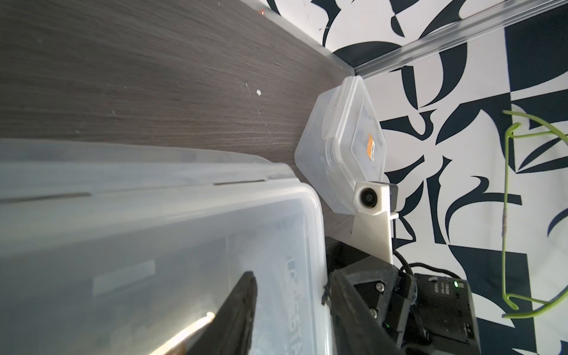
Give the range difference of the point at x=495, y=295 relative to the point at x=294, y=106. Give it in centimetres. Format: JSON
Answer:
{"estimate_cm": 14}
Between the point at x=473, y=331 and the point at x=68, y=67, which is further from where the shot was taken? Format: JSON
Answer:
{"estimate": "point at x=473, y=331"}
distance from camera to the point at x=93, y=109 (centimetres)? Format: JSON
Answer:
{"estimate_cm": 14}
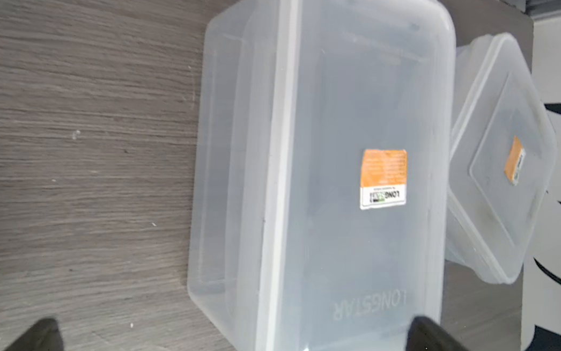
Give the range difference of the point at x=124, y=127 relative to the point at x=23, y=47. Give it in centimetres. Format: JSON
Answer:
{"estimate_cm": 4}
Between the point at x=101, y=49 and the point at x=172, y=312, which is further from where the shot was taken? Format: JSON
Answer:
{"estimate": "point at x=172, y=312"}
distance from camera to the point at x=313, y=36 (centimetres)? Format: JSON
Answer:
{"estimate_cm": 17}
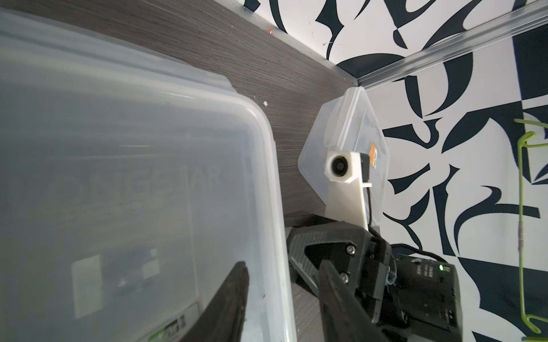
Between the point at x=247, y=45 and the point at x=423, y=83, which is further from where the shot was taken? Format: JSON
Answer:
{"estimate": "point at x=423, y=83"}
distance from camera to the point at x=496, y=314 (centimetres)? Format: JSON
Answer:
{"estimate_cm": 43}
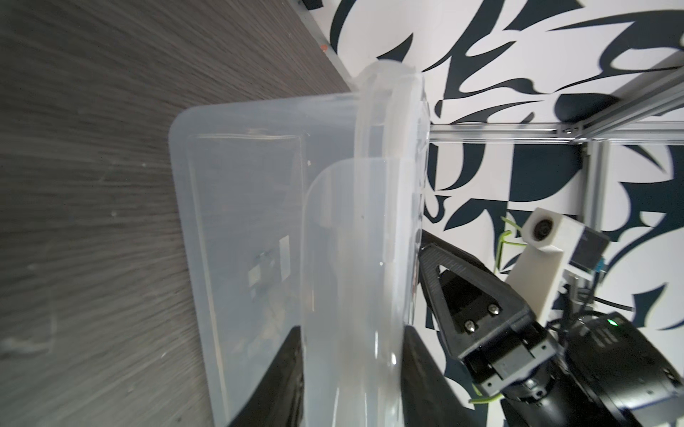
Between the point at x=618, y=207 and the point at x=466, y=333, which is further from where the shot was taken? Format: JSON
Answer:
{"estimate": "point at x=618, y=207"}
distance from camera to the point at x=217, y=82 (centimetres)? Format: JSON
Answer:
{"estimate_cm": 13}
